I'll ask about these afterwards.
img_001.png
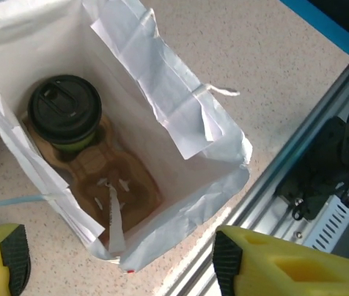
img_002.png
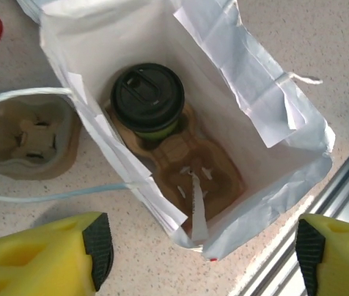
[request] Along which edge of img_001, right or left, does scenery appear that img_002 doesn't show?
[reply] right
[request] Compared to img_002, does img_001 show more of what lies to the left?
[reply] no
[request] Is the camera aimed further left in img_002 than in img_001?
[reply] yes
